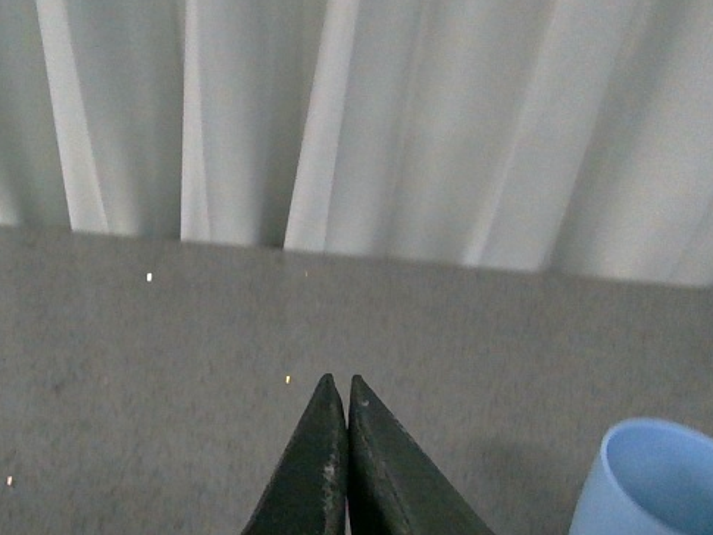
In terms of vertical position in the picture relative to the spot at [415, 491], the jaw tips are further up.
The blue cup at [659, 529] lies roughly 25.9 centimeters from the fingertips.
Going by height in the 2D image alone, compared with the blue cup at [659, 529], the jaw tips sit higher.
